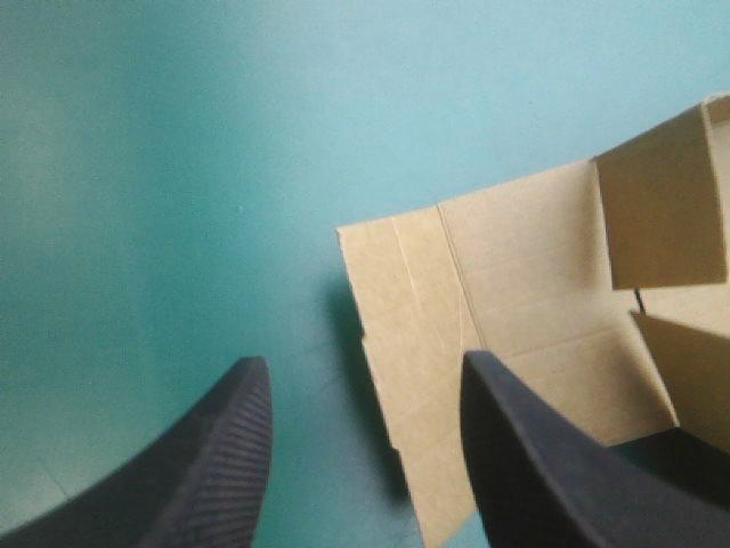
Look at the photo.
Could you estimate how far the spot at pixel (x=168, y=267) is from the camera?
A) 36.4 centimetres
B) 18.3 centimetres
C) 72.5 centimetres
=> A
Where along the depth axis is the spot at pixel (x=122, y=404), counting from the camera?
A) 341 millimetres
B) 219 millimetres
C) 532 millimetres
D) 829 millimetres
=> A
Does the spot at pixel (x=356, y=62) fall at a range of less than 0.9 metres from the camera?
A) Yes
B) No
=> A
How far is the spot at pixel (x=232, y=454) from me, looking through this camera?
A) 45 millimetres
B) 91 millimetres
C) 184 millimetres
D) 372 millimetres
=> B
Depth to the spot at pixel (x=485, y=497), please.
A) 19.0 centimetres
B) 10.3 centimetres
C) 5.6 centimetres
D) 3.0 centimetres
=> B
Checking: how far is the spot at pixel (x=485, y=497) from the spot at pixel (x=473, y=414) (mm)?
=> 14 millimetres
